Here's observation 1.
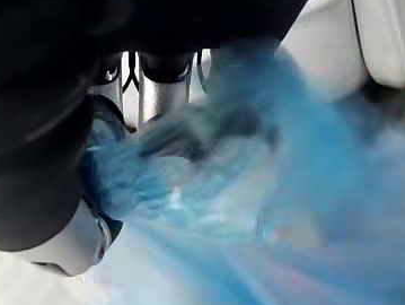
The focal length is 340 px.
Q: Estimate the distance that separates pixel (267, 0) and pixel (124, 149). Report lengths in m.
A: 0.058
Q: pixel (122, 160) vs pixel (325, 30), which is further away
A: pixel (325, 30)
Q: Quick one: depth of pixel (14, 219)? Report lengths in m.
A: 0.058
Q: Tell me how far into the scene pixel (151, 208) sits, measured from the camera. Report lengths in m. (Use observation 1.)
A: 0.105
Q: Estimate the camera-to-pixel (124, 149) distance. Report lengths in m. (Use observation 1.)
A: 0.105
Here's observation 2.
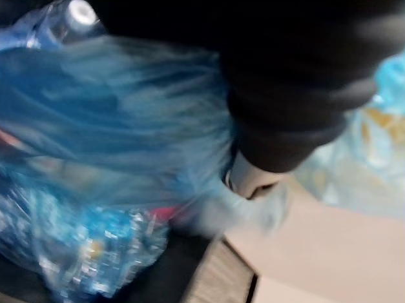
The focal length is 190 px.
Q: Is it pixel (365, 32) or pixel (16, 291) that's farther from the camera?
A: pixel (16, 291)
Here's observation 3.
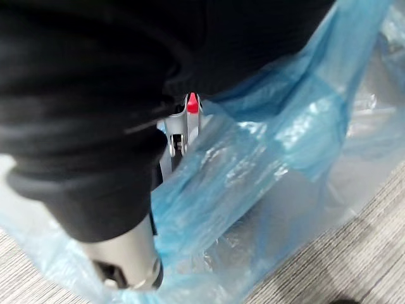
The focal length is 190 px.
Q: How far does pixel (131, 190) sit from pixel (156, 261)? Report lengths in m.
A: 0.040
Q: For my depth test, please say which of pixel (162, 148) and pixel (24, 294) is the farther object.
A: pixel (24, 294)
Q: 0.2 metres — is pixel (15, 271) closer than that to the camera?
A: no
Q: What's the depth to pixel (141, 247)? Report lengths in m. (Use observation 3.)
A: 0.071
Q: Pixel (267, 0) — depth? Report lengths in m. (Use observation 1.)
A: 0.069
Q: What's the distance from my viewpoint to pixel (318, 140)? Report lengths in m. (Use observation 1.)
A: 0.102
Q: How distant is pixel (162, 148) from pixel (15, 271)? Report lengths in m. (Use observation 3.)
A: 0.518
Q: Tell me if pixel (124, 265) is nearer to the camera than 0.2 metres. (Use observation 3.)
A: yes
